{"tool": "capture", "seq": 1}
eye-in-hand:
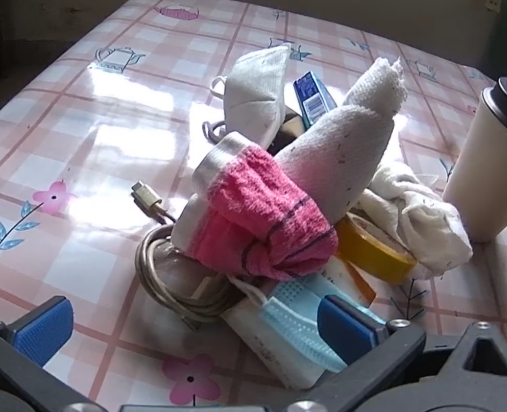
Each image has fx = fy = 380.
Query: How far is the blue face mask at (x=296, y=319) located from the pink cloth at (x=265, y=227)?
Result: 0.04 m.
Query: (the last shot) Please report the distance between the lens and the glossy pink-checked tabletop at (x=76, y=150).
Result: 0.26 m.
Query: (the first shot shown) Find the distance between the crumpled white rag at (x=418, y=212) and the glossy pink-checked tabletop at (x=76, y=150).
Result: 0.24 m.
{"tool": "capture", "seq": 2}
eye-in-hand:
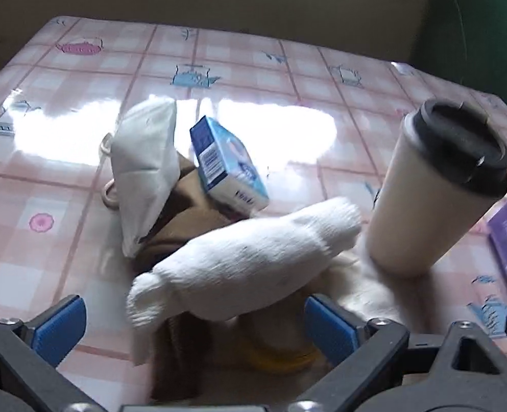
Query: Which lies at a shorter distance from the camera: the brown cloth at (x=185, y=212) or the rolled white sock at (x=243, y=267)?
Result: The rolled white sock.
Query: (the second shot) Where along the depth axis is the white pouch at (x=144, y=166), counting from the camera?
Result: 0.22 m.
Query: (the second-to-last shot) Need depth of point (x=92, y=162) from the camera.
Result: 0.26 m.
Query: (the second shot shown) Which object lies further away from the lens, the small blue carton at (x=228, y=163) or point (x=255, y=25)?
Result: Point (x=255, y=25).
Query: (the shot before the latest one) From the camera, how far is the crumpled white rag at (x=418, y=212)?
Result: 0.22 m.
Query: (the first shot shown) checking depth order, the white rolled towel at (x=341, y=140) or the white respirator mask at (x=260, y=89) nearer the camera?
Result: The white rolled towel.
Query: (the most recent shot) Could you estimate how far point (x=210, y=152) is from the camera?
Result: 0.27 m.
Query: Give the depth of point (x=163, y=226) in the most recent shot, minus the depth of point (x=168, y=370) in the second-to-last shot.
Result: 0.06 m.
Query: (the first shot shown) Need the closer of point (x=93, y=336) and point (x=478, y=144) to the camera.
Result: Point (x=93, y=336).
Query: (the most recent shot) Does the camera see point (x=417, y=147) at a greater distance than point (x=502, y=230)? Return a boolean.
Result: False
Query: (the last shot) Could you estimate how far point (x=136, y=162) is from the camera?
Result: 0.22 m.
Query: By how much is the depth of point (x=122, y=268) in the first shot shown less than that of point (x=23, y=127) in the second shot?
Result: 0.10 m.
